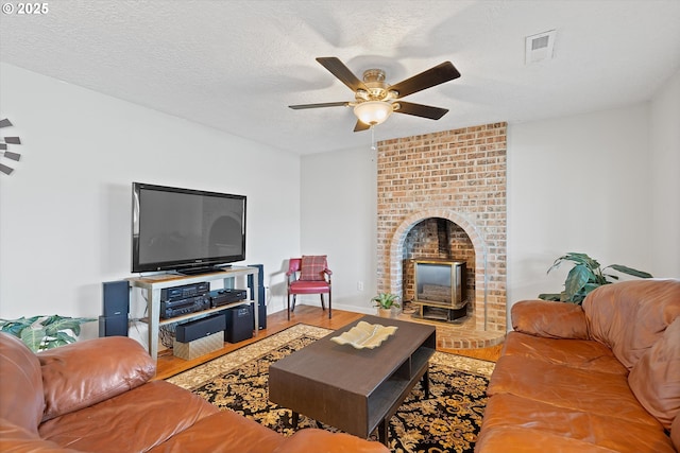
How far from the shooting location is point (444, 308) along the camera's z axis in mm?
3803

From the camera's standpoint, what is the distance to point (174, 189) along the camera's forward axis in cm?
305

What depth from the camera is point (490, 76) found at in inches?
97.4

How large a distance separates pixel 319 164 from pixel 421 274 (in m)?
2.31

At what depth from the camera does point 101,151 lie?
2803 millimetres

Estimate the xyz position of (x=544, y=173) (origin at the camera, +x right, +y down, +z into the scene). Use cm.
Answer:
(223, -58, 346)

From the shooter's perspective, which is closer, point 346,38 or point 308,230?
point 346,38

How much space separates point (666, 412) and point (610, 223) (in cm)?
253

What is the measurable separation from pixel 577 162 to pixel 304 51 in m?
3.01

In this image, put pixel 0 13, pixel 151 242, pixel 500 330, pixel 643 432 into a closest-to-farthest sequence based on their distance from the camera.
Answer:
1. pixel 643 432
2. pixel 0 13
3. pixel 151 242
4. pixel 500 330

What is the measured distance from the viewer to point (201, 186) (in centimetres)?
364

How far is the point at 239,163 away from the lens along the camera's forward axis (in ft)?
13.5

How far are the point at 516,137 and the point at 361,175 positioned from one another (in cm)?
200

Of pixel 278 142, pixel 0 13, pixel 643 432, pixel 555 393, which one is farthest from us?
pixel 278 142

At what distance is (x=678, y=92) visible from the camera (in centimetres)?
240

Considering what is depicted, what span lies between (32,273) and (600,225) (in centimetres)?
506

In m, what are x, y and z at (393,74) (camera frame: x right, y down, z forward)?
(0.41, -1.16, 2.41)

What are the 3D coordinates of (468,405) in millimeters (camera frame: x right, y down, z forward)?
(852, 1195, 2109)

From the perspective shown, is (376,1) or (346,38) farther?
(346,38)

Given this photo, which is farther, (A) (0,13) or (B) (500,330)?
(B) (500,330)

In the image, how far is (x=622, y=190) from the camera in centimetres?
312

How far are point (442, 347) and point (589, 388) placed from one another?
1773mm

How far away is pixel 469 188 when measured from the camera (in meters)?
3.77
